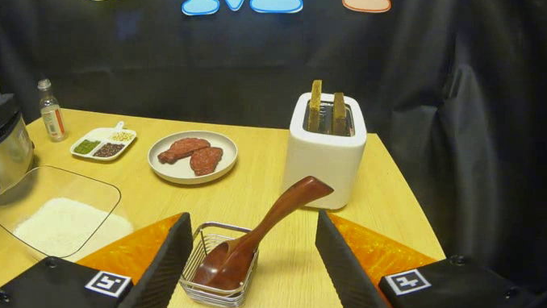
Has the spot at (156, 38) got more than 280 millimeters of space between it and the camera?
Answer: yes
Would you say the spot at (93, 141) lies more than 1300 millimeters from where the camera is?
Answer: no
Seen from the camera, which is farther off, the spot at (118, 189) or the spot at (184, 101)?
Answer: the spot at (184, 101)
